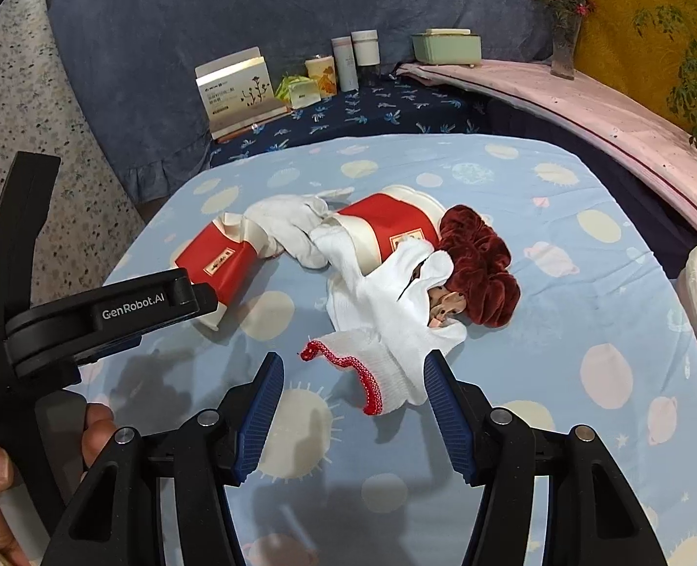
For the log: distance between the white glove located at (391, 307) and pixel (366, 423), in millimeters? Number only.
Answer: 68
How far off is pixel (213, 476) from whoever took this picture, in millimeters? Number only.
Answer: 54
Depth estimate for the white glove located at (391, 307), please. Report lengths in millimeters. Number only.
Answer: 167
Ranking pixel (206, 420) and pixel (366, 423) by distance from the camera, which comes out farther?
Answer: pixel (366, 423)
